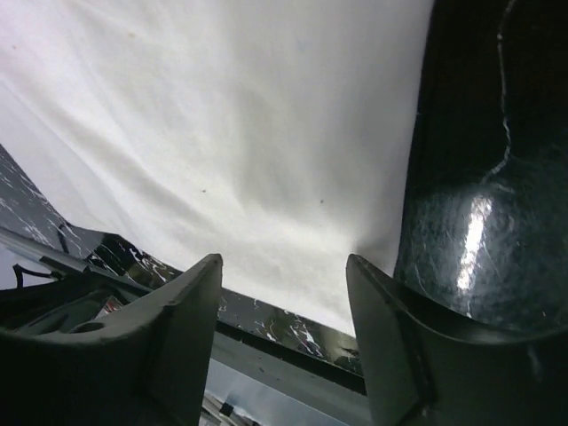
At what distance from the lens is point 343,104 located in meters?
0.110

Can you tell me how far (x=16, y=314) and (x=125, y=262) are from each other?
105 millimetres

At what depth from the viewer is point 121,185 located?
8.22 inches

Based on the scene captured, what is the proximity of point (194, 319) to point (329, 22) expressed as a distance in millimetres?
94

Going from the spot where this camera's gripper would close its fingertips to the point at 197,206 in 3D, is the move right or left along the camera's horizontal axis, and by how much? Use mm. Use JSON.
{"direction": "left", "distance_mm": 46}

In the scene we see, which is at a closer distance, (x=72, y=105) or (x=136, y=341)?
(x=136, y=341)

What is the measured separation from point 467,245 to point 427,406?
0.256 ft

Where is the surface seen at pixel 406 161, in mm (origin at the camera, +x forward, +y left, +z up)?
(115, -39, 18)

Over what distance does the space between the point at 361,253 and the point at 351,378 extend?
20.0 cm

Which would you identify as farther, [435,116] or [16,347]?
[435,116]

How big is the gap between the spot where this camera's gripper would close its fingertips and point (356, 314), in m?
0.037

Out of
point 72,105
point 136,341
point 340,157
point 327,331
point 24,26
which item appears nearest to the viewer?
point 136,341

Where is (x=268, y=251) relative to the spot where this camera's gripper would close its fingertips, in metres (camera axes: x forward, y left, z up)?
(0.039, 0.009, 0.001)

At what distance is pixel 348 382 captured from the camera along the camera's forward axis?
31.5cm

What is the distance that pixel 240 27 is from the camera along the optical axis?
0.106 m

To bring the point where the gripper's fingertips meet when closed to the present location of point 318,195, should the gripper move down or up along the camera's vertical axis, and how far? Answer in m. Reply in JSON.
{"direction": "up", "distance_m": 0.028}

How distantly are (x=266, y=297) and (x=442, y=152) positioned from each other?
0.498ft

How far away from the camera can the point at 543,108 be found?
0.086 meters

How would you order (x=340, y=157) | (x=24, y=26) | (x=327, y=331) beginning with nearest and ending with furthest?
(x=340, y=157)
(x=24, y=26)
(x=327, y=331)

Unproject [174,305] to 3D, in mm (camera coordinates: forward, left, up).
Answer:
(90, 29, -23)

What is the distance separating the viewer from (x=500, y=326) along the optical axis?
154mm

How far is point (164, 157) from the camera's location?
6.62 inches

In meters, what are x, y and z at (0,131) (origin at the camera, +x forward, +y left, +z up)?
(0.241, 0.201, 0.060)

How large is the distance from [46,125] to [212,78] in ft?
0.464

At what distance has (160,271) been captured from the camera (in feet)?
1.086

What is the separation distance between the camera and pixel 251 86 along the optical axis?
0.391 ft

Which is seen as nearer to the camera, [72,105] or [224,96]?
[224,96]
